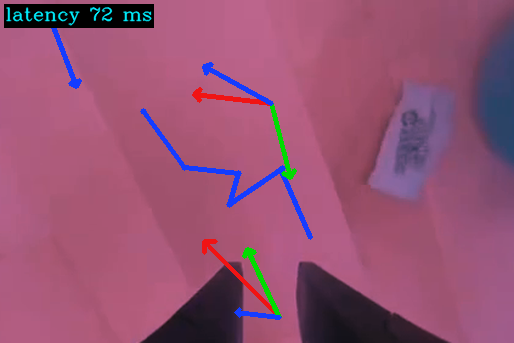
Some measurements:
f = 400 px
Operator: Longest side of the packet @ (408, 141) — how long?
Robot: 2.3 inches.
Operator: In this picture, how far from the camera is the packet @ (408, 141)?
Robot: 8.1 inches.
